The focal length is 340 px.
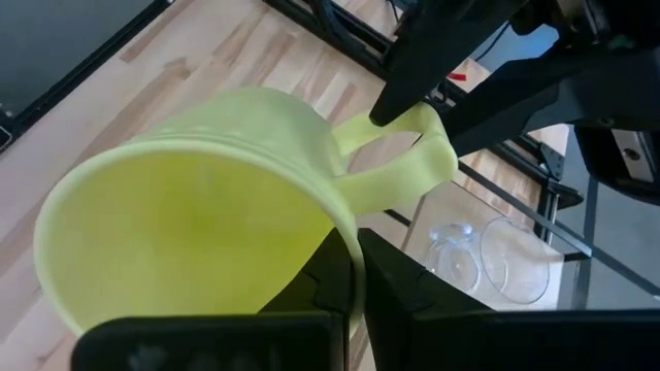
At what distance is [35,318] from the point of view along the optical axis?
0.348 meters

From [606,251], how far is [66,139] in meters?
2.457

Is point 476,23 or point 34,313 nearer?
point 476,23

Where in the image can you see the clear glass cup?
(512, 257)

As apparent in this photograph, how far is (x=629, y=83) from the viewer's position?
98mm

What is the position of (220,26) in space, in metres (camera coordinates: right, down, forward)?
(-0.173, -0.253, 0.535)

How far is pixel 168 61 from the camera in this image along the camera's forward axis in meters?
0.487

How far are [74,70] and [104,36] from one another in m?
0.067

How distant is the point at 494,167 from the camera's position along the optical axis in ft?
2.054

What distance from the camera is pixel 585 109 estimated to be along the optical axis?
0.107 m

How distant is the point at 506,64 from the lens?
0.137 metres

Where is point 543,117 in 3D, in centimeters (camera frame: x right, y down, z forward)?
(7.0, -2.1, 10.8)

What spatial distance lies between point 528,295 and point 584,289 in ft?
5.989

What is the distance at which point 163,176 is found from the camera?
115 mm

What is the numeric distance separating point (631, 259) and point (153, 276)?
2613 millimetres

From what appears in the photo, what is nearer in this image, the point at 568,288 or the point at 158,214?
the point at 158,214

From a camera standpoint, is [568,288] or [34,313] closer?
[34,313]

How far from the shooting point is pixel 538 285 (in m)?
0.383
